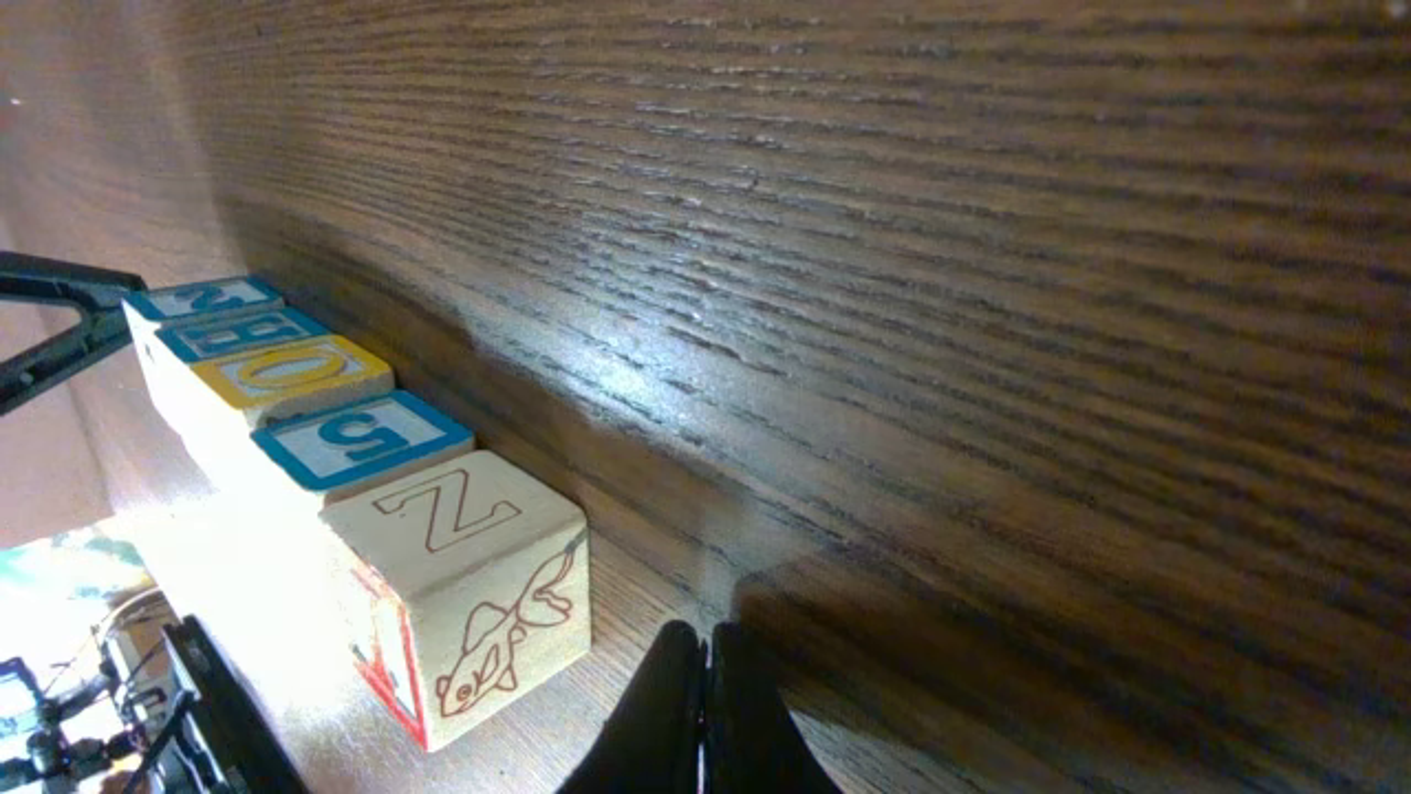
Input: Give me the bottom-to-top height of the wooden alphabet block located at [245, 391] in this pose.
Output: 3.1 centimeters
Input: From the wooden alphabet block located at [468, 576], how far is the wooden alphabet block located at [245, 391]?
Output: 7.0 centimeters
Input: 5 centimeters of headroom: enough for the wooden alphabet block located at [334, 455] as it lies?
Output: yes
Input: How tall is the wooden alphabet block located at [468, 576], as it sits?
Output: 3.0 centimeters
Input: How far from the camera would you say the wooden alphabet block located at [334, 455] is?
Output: 12.2 centimeters
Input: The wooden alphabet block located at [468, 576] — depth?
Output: 9.8 centimeters
